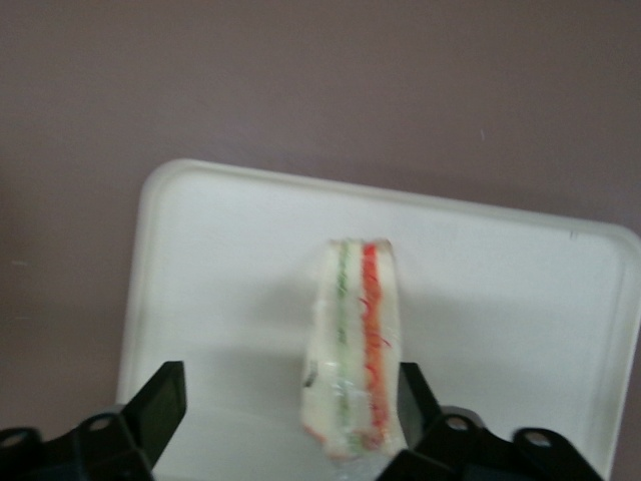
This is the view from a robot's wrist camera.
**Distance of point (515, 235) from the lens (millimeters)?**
Around 293 mm.

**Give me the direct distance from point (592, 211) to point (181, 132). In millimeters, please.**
Close to 316 mm.

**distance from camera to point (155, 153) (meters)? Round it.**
Somewhere near 0.29 m.

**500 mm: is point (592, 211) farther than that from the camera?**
no

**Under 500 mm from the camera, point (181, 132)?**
yes

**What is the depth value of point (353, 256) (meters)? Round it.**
About 0.26 m.

